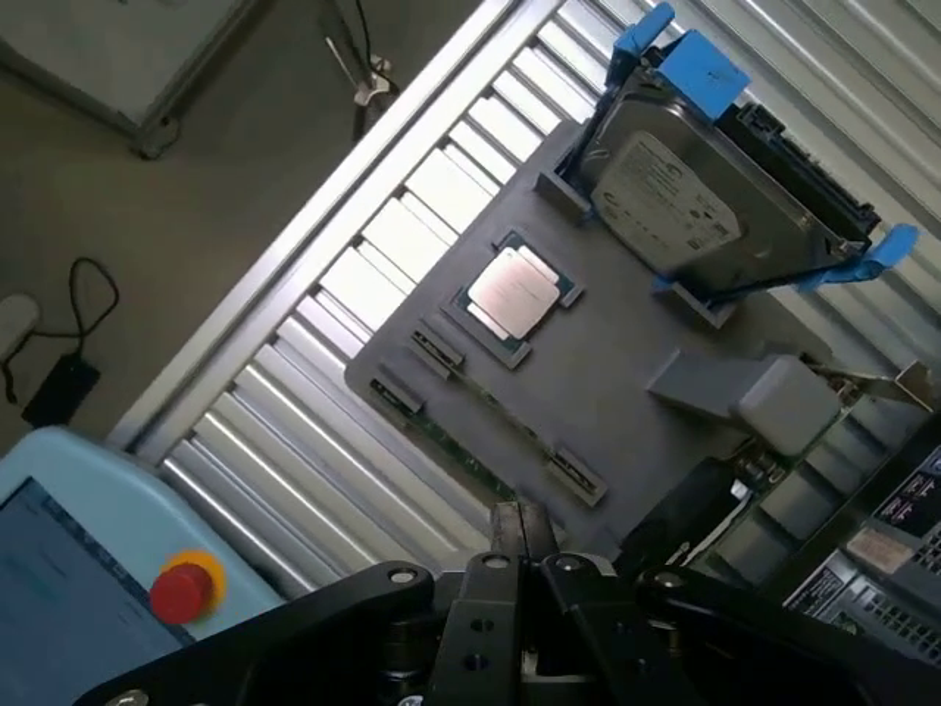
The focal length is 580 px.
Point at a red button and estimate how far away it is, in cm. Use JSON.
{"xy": [181, 592], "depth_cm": 30.3}
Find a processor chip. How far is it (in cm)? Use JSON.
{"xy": [515, 293], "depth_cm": 33.1}
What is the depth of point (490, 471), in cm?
34.9
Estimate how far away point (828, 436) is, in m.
0.353
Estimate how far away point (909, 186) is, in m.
0.345
